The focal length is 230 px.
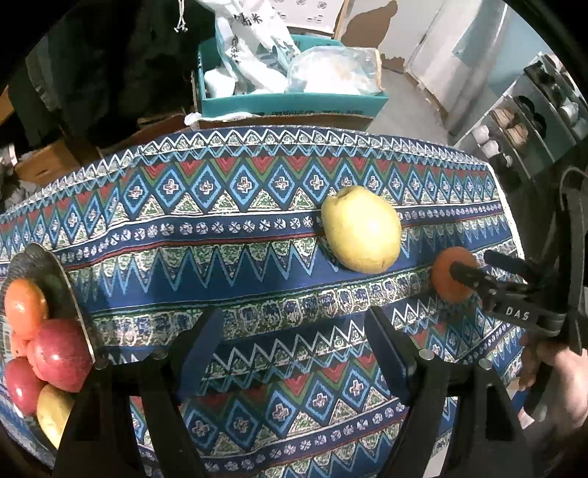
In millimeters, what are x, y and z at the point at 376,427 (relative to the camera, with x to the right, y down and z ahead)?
(81, 172, 154)

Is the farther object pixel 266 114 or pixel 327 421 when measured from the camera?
pixel 266 114

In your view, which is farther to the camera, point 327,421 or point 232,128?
point 232,128

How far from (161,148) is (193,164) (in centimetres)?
4.3

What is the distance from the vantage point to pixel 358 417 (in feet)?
0.522

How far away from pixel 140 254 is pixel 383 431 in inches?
10.84

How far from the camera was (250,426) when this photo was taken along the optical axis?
0.440 ft

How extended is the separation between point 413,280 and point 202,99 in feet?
1.186

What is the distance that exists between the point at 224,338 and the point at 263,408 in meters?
0.067

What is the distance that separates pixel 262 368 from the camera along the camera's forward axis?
0.160 metres

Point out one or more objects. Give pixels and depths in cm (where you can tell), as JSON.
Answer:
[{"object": "patterned worktop", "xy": [257, 228], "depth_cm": 19.8}, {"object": "yellow pear", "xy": [362, 229], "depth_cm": 16.4}, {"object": "dark plate", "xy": [55, 264]}]

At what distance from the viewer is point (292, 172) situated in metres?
0.217

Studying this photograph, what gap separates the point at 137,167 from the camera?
0.172 metres

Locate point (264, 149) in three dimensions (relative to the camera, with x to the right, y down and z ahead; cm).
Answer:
(-2.8, -9.9, 20.9)

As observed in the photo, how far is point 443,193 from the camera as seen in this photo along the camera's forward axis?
0.889ft

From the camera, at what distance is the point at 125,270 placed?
148mm

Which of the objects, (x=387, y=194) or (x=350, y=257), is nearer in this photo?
(x=350, y=257)

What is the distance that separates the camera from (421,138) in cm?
90.5
